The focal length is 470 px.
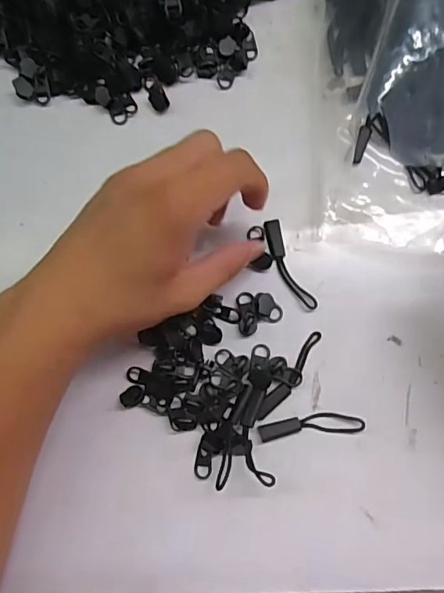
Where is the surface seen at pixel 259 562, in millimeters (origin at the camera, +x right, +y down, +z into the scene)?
(20, 147, 262)

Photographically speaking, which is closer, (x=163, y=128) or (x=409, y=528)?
(x=409, y=528)

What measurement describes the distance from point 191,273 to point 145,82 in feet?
0.494

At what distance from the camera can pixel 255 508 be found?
10.48 inches

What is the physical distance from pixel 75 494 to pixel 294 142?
0.823 ft

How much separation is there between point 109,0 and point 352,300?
240 millimetres

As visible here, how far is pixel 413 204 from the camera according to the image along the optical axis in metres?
0.295

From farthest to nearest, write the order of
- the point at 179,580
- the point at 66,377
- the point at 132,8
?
the point at 132,8 > the point at 179,580 > the point at 66,377

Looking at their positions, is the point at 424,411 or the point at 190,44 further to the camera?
the point at 190,44

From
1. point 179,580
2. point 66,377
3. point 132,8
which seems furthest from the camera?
point 132,8

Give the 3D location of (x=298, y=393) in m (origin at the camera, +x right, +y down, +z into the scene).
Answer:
(0.045, 0.056, 0.277)

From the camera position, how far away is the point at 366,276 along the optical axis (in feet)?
0.942

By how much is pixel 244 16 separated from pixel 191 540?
0.327 meters

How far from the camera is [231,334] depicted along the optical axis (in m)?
0.283

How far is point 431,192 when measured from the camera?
297 mm

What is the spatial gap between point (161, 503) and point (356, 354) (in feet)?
0.464

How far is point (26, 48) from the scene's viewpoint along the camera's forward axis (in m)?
0.302

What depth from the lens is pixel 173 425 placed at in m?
0.271

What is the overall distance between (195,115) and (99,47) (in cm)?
7.3

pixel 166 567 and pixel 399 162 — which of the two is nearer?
pixel 166 567

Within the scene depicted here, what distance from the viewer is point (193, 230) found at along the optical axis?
21.7 centimetres

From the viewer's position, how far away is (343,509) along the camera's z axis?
267mm

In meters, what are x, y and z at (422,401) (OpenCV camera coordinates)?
(0.117, 0.061, 0.277)
